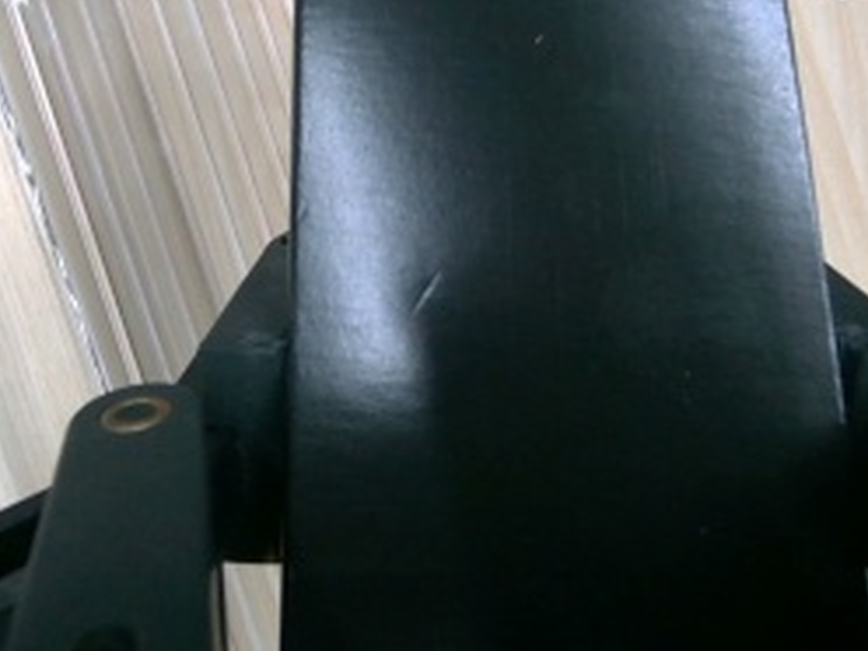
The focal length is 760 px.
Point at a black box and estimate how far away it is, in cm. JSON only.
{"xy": [561, 162], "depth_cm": 7.7}
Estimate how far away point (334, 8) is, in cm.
7.9
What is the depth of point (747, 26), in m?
0.08
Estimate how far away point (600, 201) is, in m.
0.08
